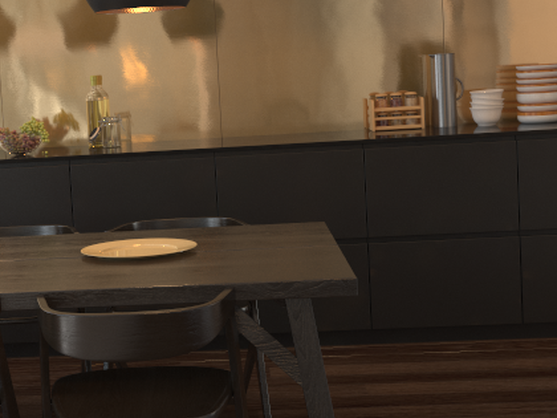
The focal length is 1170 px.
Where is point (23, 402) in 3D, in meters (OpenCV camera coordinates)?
(-0.97, 0.74, 4.41)

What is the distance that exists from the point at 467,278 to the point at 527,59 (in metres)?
1.22

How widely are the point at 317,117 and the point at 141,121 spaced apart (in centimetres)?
85

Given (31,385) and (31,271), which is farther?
(31,385)

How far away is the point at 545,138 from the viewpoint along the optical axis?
16.7 ft

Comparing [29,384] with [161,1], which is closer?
[161,1]

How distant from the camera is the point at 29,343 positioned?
5127mm

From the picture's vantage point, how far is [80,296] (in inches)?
118

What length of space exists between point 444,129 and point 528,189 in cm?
52

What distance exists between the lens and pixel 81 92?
5.66m

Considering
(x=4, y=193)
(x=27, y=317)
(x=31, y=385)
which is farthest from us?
(x=4, y=193)

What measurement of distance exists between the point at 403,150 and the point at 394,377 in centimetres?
99

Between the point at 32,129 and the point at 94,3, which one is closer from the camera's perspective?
the point at 94,3

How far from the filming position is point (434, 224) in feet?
16.7

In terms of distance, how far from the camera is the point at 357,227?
5.08 m

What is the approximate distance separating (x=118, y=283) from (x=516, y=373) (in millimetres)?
2102

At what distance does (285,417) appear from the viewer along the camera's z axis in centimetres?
415

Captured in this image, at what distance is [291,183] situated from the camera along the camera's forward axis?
5.05 meters

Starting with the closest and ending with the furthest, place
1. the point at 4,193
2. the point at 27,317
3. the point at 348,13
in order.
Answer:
the point at 27,317 < the point at 4,193 < the point at 348,13

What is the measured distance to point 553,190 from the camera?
5.09 metres

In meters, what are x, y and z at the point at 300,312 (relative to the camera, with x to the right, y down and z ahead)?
(0.05, 0.27, 3.08)

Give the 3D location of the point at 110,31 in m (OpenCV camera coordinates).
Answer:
(-0.81, -0.86, 5.63)

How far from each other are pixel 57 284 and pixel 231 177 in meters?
2.03
